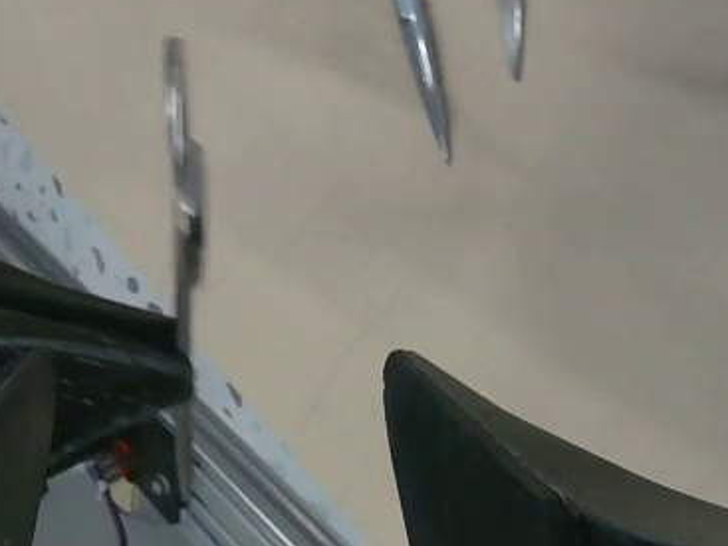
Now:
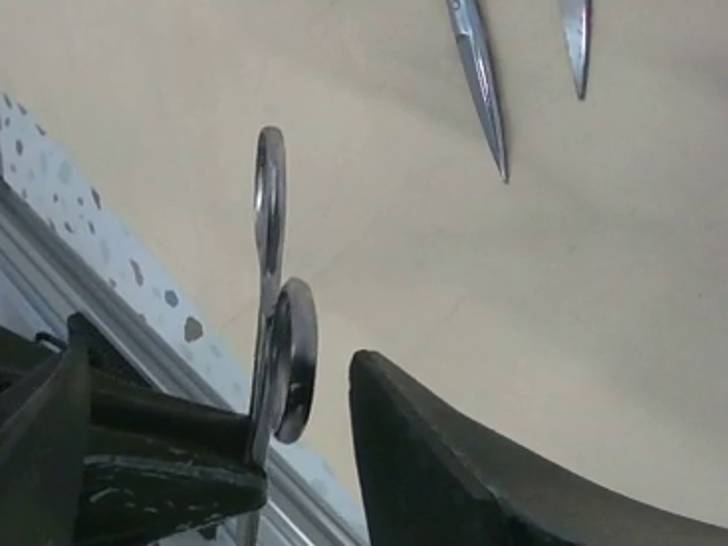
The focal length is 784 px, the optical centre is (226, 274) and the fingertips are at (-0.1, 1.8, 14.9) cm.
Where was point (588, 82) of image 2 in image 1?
[523, 64]
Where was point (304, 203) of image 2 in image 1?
[259, 189]
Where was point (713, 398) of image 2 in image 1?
[644, 369]
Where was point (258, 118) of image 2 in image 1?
[212, 101]
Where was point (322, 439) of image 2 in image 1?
[281, 420]
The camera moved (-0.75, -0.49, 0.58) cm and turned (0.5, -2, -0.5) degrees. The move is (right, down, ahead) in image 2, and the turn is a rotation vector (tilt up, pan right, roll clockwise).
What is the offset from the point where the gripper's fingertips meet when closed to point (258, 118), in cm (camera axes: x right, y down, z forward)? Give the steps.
Match in image 1: (212, 101)
Lens distortion: small
With the camera's turn undone = (212, 101) rotated by (-0.5, 2, 0.5) degrees = (241, 108)
Disparity in x = 241 - 258 = -17 px
Pixels from centre = 241 - 226 = 15 px
Depth = (focal length × move right - pixels from centre × move ahead) / disparity = (784 × (-0.75) - 15 × 0.58) / (-17) = (-588 - 8.7) / (-17) = -596.7 / (-17) = 35.1 cm
Right of the camera = (x - centre x) × depth / focal length = (258 - 226) × 35.1 / 784 = 1.4 cm
Down from the camera = (y - centre y) × depth / focal length = (118 - 274) × 35.1 / 784 = -7.0 cm
From the fingertips = (right, down, depth) - fingertips = (1.4, -7.0, 35.1) - (-0.1, 1.8, 14.9) = (1.5, -8.8, 20.2) cm
Between the fingers? no
